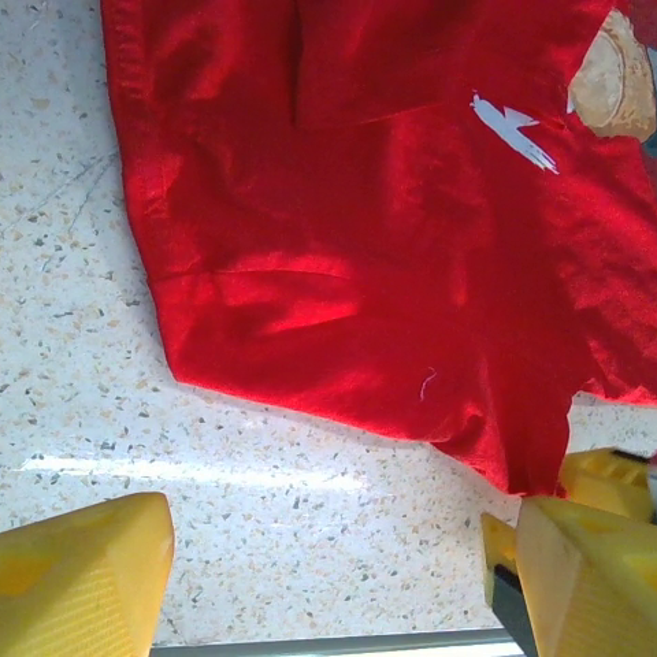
> what sideways move puts the gripper in line with the red cloth near (360, 263)? Reply in plain English.
About 0.7 centimetres to the right, I think.
> How far forward along the gripper's pointing direction does the red cloth near (360, 263) sit relative to the gripper's fingertips? Reply in plain English.
15.2 centimetres ahead.
